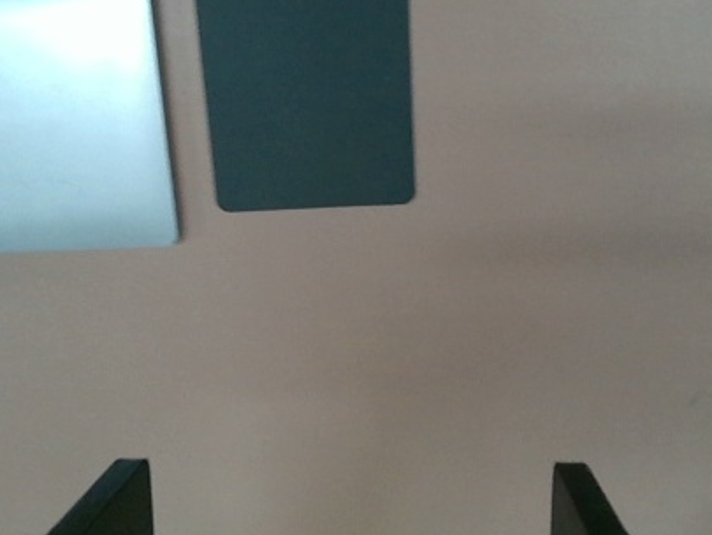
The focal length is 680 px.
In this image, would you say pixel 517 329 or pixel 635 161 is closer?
pixel 635 161

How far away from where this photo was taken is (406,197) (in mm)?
559

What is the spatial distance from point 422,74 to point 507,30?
0.241 ft

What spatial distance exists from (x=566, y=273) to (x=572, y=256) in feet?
0.053

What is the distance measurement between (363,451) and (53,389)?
11.08 inches

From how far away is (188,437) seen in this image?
634 millimetres

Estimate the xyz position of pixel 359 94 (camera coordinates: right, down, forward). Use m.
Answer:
(0.003, -0.137, 0.533)

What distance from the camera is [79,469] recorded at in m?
0.647

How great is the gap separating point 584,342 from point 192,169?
0.367 m

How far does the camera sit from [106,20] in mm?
514

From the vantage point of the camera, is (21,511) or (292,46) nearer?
(292,46)

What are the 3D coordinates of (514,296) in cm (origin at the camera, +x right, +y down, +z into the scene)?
(13.7, 2.5, 58.4)

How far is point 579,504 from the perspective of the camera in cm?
13.0

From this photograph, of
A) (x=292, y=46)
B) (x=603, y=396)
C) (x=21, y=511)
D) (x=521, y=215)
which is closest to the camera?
(x=292, y=46)

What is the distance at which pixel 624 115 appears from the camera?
0.533 meters

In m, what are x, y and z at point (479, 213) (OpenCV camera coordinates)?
(0.103, -0.045, 0.562)

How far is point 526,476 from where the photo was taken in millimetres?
638

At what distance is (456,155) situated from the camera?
547 millimetres

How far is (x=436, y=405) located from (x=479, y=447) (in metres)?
0.060

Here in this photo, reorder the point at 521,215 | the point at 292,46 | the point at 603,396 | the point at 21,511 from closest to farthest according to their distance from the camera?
the point at 292,46
the point at 521,215
the point at 603,396
the point at 21,511

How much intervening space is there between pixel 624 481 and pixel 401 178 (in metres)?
0.360

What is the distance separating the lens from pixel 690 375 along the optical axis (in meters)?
0.603
